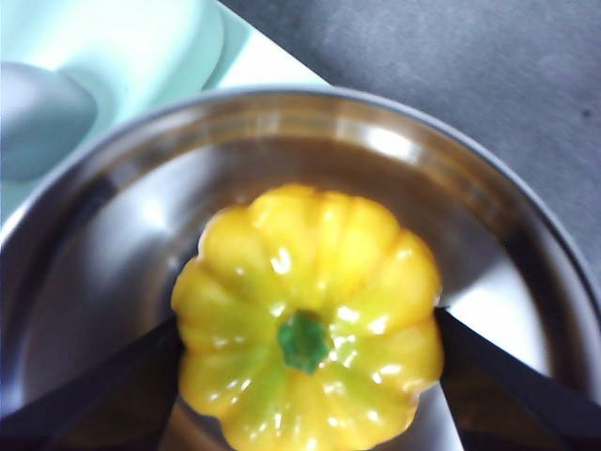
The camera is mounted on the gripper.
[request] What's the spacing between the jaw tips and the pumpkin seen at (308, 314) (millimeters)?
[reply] 27
